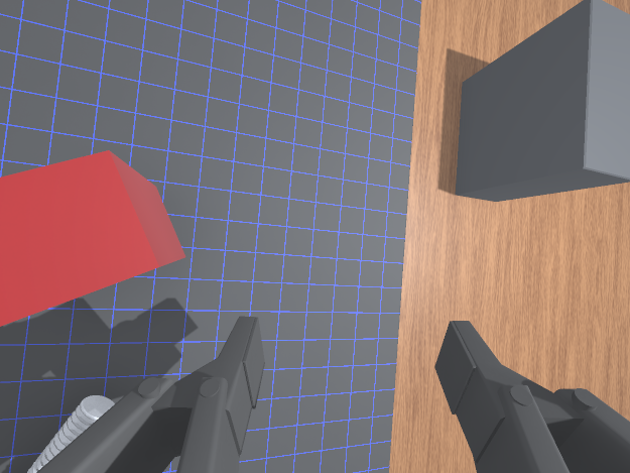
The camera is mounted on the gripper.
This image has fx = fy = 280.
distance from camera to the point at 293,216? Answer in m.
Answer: Around 0.209 m.
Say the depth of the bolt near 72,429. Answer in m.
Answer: Around 0.148 m.
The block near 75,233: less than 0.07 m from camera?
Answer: No.
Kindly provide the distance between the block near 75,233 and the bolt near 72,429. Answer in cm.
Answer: Around 11.6 cm.
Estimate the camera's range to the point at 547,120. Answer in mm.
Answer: Around 994 mm.
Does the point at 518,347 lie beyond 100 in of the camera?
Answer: No.
